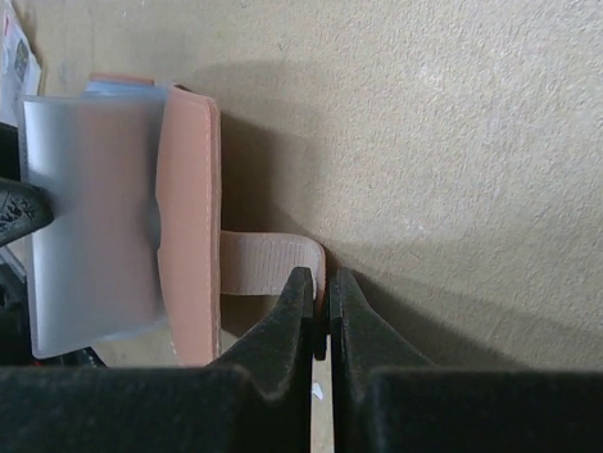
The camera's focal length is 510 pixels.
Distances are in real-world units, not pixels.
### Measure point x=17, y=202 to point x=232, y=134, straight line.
2.8 in

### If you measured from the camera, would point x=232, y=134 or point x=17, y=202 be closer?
Point x=17, y=202

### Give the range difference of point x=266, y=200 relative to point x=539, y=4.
3.1 in

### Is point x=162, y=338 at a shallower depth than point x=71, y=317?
No

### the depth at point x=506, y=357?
4.5 in

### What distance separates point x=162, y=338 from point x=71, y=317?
3.4 in

